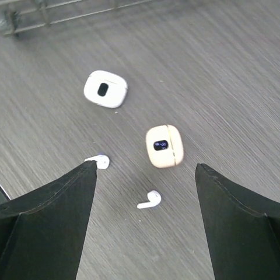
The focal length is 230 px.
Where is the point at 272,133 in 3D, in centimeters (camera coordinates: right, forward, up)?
(18.5, 30.9, 0.9)

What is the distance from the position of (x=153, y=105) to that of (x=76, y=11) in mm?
183

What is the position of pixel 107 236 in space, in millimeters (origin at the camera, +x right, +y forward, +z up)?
(-40, 280, -118)

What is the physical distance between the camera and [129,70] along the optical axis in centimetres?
32.2

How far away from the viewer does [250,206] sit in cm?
7.3

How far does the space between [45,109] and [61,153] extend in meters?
0.065

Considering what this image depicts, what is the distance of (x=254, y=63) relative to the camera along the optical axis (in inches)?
12.93

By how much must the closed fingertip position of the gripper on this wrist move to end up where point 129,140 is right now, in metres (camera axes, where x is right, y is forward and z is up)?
(-0.017, 0.154, 0.017)

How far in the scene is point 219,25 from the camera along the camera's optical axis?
0.339 metres

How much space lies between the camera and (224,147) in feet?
0.996

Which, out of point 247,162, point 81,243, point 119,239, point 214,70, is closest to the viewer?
point 81,243

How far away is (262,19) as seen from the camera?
1.125 ft

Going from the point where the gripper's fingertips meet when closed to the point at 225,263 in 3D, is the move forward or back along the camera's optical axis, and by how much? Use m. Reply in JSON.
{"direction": "back", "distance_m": 0.060}

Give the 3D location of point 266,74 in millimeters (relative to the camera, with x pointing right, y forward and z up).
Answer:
(187, 326, 96)

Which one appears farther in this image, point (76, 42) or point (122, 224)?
point (76, 42)

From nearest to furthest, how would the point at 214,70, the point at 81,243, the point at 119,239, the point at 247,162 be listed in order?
the point at 81,243, the point at 119,239, the point at 247,162, the point at 214,70

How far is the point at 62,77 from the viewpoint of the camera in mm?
318

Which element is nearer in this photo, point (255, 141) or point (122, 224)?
point (122, 224)

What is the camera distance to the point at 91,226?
28.2cm

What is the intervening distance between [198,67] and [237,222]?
285 millimetres

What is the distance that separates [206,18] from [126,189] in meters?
0.280

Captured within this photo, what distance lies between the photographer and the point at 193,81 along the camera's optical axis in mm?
321

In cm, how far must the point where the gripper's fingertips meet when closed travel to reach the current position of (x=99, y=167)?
14.9

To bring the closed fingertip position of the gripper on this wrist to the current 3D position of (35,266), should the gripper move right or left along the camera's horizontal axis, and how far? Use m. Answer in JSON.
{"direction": "left", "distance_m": 0.037}

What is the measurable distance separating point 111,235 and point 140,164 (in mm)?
94

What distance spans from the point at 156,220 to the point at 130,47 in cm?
24.0
